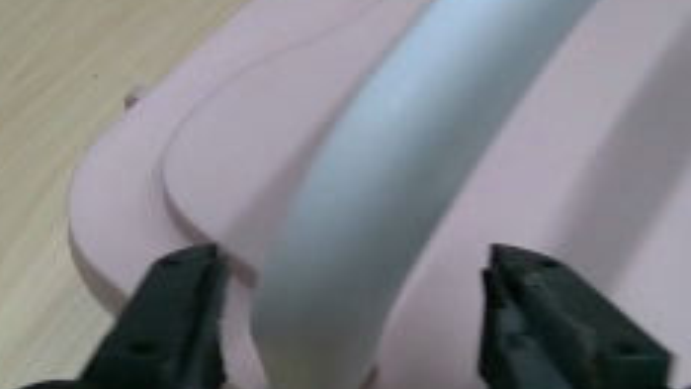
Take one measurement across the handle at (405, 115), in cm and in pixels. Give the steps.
Real size ≈ 1.5 cm
Endpoints: (364, 88), (478, 162)
Apparent size = √((478 − 364)² + (162 − 88)²) = 136 px
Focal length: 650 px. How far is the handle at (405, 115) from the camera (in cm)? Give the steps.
Distance = focal length × real size ÷ apparent size = 650 × 1.5 ÷ 136 = 7.2 cm
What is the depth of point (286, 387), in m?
0.086
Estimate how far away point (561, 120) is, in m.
0.152
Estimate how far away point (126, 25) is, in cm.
34.9
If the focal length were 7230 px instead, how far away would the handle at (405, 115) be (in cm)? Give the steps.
Distance = focal length × real size ÷ apparent size = 7230 × 1.5 ÷ 136 = 79.7 cm
